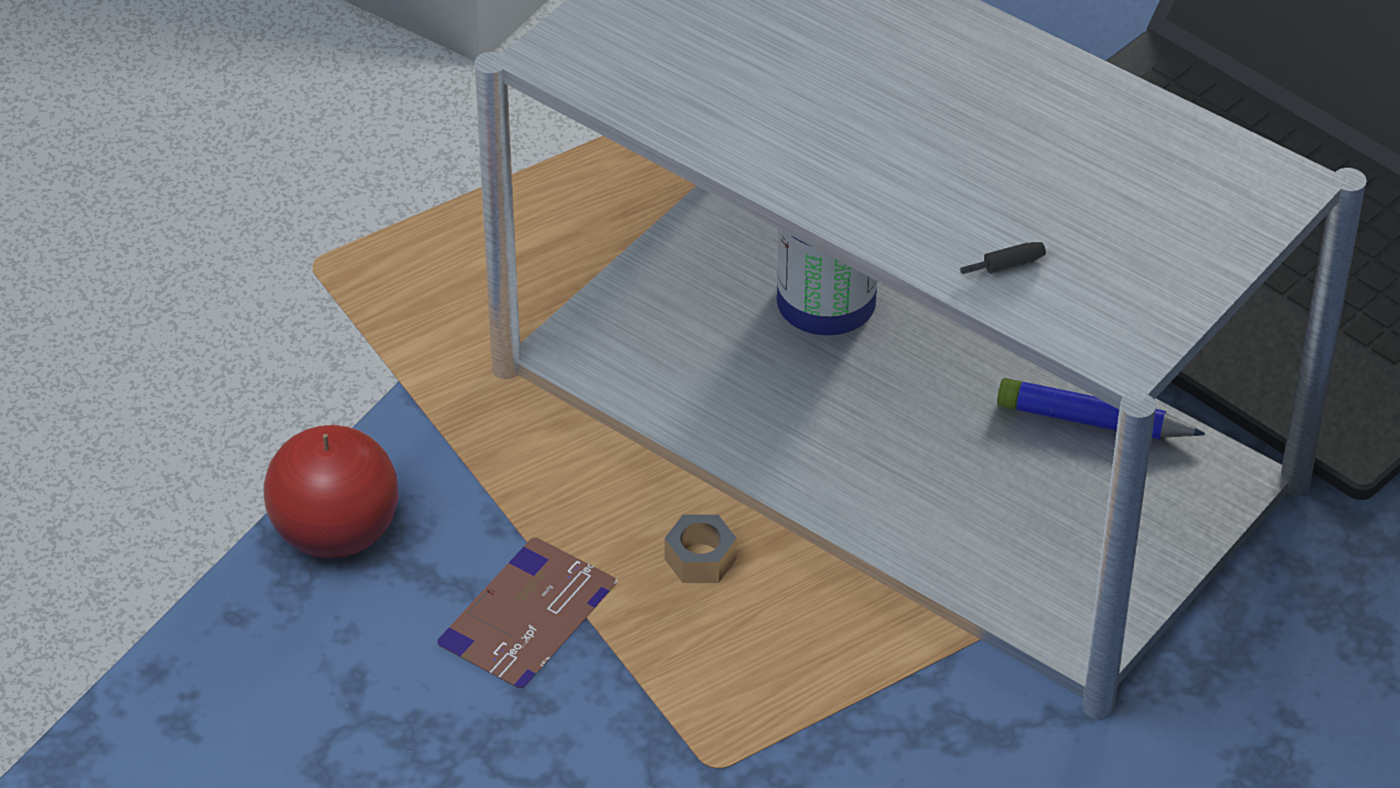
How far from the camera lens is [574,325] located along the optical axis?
1996 millimetres

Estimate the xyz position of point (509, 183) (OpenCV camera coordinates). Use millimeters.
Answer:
(-97, -108, 1881)

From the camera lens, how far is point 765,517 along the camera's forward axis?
6.279 feet

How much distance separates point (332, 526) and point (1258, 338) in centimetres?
51.4

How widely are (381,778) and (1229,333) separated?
53.0 cm

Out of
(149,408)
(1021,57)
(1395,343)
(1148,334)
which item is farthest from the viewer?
(149,408)

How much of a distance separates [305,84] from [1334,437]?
1.50 meters

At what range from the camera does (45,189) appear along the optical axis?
3.15 m

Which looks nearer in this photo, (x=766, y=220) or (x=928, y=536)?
(x=766, y=220)

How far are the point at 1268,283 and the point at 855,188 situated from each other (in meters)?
0.35

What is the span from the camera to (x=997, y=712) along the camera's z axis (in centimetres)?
182.7

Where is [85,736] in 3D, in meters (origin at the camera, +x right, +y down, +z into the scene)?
(-0.303, 0.169, 1.815)

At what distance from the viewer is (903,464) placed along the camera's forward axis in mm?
1927

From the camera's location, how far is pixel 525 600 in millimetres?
1874

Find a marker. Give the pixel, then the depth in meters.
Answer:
(1080, 408), 1.936 meters

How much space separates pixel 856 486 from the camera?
1.92 m

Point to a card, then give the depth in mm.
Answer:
(527,612), 1868 mm

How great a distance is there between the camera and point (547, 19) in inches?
72.78

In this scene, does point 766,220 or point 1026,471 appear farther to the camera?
point 1026,471
